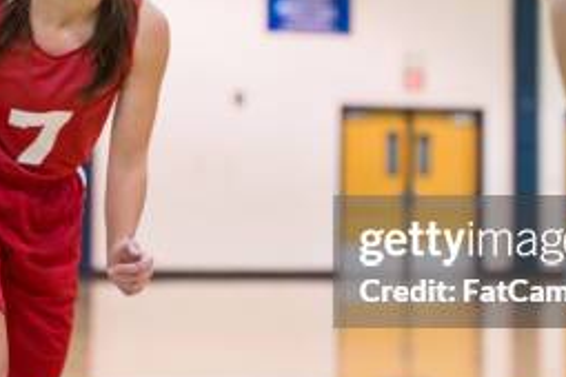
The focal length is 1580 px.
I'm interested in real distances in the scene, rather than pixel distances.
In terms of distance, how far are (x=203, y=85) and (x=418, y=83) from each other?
2375mm

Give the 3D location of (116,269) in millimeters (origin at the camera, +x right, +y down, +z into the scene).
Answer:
(-351, 171, 3324)

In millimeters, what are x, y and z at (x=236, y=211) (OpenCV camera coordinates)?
(-481, 239, 16261)

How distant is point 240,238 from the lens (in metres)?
16.3

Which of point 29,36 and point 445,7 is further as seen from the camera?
point 445,7

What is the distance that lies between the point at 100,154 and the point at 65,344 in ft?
39.8

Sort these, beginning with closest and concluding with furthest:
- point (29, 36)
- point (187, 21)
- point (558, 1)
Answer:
1. point (558, 1)
2. point (29, 36)
3. point (187, 21)

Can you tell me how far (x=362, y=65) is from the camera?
16.7 meters

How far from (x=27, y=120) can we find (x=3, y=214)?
21 centimetres

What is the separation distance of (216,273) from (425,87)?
9.87ft

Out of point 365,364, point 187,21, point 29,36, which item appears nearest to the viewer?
point 29,36

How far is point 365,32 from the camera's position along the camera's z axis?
54.7ft

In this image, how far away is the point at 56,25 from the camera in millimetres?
3446

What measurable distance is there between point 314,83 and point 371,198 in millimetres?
1354

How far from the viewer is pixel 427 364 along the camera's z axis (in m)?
9.10

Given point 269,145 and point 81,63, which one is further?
point 269,145

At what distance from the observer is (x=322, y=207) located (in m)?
16.4

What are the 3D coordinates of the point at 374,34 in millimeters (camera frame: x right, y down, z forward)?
(963, -1633, 16704)

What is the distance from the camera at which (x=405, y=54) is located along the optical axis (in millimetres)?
16777

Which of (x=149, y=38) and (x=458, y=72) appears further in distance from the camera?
(x=458, y=72)

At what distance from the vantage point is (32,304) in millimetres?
3472

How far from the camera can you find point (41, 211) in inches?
137

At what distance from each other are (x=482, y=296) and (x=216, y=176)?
43.7 ft
